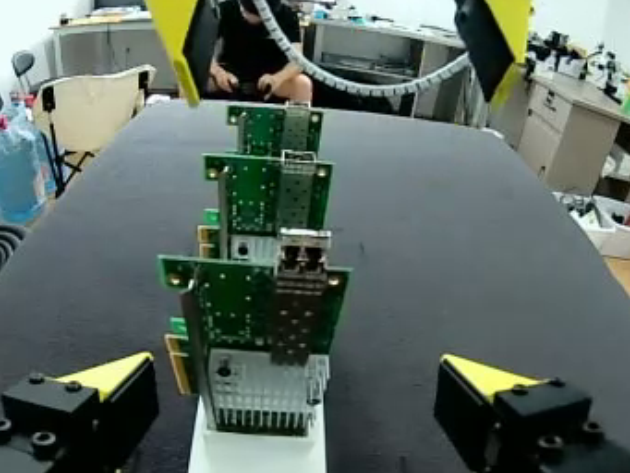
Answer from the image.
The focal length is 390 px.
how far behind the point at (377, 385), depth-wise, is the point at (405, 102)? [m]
2.447 m
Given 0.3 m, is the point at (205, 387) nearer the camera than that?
Yep
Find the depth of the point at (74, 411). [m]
0.060 m
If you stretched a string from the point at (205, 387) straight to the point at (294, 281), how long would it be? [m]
0.076 m
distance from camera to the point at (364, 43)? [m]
2.588 m
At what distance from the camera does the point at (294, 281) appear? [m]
0.117 m
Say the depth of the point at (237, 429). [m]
0.183 m
